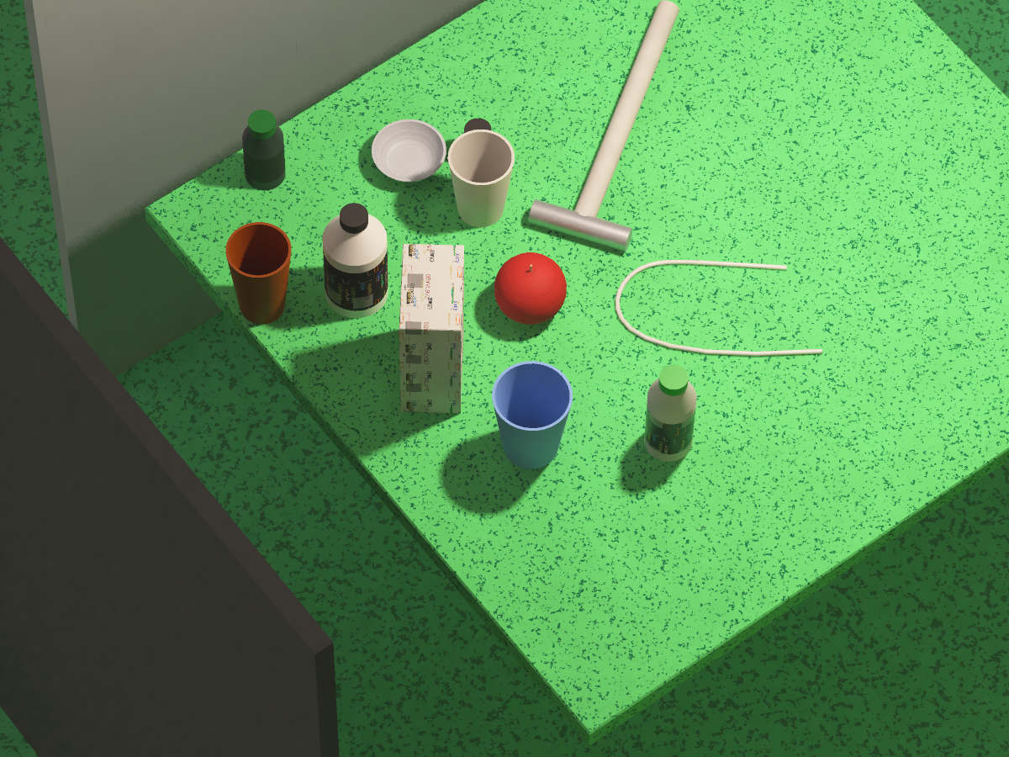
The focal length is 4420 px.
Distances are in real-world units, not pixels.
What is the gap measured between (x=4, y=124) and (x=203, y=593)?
1647 mm

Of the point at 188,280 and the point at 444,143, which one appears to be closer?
the point at 444,143

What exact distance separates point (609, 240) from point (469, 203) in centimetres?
15.6

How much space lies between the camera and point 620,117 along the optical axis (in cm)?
483.3

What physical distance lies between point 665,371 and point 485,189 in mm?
313

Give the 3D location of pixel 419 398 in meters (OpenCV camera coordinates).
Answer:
(-0.090, 0.021, 4.644)

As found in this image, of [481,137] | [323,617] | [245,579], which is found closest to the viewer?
[245,579]

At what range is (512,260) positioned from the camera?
15.397 feet

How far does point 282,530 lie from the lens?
531.3 cm

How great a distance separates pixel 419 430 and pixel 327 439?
0.73 meters

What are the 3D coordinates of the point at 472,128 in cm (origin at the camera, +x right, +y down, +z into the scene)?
(-3.5, -27.1, 479.0)

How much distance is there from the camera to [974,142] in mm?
4851

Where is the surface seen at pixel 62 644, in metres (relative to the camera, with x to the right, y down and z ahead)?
(-0.472, 0.284, 4.718)

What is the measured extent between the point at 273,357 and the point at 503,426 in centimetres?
28.9

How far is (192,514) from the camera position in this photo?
3.96 m

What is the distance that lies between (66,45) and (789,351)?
2.798ft

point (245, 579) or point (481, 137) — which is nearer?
point (245, 579)

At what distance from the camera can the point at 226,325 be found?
5.46m

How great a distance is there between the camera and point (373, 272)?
183.47 inches

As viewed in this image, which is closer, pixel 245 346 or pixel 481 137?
pixel 481 137

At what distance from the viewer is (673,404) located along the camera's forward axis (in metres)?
4.55

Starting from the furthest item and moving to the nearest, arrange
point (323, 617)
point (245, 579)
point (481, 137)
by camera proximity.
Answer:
1. point (323, 617)
2. point (481, 137)
3. point (245, 579)

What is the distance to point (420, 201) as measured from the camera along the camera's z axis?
15.763 feet
